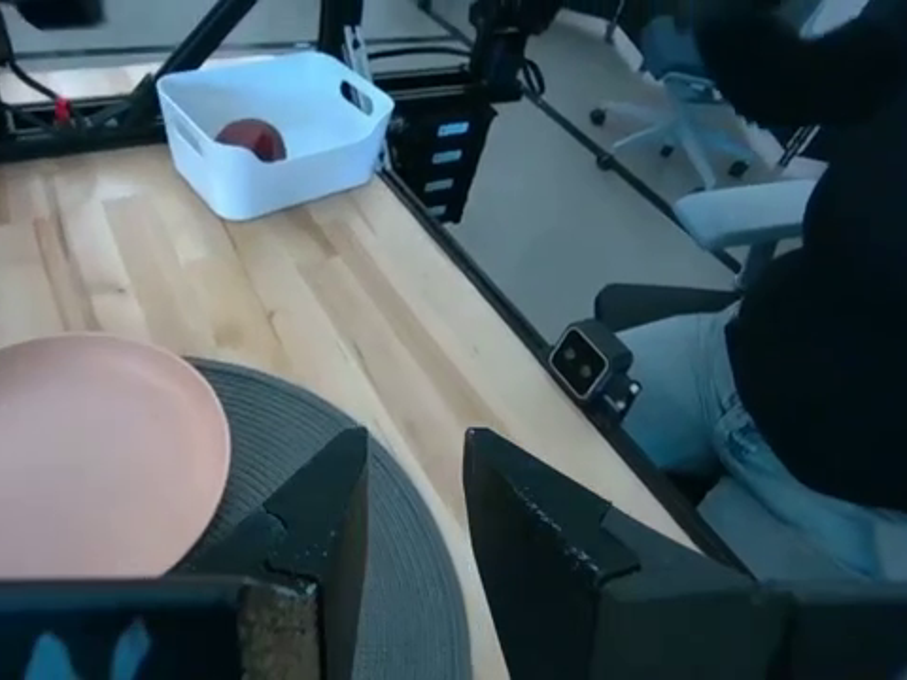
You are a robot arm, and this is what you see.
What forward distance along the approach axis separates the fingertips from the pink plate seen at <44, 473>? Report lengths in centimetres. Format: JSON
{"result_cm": 22.1}
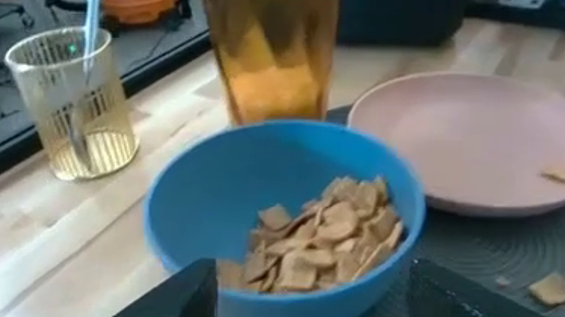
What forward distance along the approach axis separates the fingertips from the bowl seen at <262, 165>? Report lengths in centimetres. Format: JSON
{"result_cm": 22.2}
